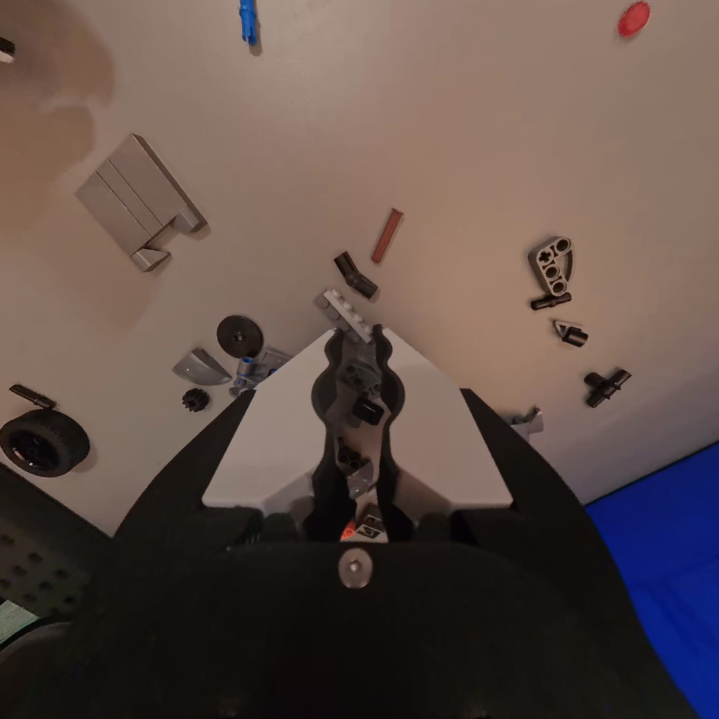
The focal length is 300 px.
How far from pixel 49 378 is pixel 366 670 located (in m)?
0.233

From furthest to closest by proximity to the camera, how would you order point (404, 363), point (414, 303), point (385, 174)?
point (414, 303)
point (385, 174)
point (404, 363)

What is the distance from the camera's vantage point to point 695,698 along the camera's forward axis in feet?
0.357

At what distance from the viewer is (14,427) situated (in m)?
0.175

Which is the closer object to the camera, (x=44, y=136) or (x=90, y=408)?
(x=44, y=136)

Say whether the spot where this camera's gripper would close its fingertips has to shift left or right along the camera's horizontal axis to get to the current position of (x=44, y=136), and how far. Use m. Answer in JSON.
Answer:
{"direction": "left", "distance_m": 0.138}

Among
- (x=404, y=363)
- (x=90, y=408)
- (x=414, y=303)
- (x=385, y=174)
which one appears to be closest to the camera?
(x=404, y=363)

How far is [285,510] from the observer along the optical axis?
6.5 cm

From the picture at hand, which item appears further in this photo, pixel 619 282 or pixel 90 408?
pixel 90 408

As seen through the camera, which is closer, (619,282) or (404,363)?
(404,363)

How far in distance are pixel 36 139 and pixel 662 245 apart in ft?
0.918

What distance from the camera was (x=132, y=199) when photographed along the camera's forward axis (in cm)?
13.5

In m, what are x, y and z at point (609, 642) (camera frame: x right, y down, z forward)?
(0.037, 0.042, 0.045)

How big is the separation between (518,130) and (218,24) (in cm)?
12.3

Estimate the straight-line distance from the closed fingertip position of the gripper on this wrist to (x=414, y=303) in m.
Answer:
0.030

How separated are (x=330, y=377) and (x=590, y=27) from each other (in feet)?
0.514

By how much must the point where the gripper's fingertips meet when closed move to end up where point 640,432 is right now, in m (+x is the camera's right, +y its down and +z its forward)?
(0.158, 0.056, 0.018)

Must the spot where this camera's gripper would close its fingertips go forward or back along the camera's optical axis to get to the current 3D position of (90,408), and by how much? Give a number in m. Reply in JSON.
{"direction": "forward", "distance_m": 0.033}

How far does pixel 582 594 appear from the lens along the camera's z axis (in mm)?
50

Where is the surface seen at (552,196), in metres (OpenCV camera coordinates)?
(0.083, -0.070, 0.130)

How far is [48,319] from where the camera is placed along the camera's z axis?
0.164 meters

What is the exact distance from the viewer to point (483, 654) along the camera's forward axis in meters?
0.041

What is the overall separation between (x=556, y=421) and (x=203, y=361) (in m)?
0.197

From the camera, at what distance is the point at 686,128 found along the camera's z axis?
0.387ft

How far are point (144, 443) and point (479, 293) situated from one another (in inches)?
8.64

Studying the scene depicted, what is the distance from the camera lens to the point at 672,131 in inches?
4.67

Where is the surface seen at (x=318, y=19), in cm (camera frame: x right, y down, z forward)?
(-1.5, -12.7, 11.2)
